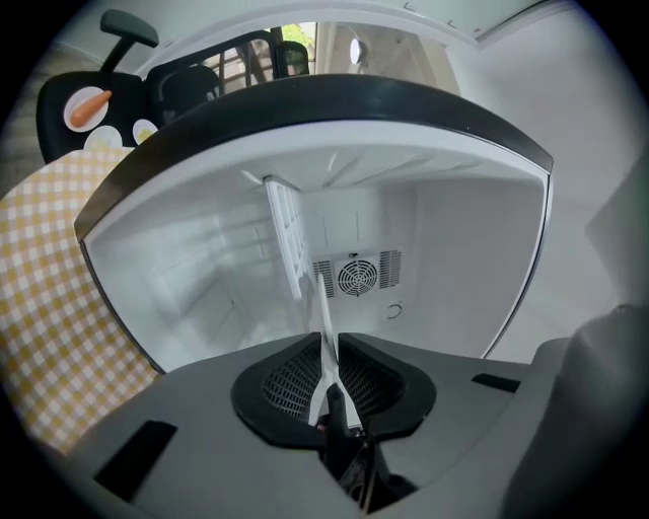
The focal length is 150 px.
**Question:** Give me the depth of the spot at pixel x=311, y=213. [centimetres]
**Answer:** 24.9 centimetres.

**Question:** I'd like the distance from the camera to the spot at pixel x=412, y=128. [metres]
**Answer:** 0.042 metres.

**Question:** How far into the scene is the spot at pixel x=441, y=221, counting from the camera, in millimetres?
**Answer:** 207 millimetres.

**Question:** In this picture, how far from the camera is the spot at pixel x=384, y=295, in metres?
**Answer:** 0.331 metres.

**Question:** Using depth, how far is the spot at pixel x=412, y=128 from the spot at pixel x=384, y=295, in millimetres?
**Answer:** 332 millimetres.

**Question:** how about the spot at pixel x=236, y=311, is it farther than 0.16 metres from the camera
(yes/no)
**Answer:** Yes.

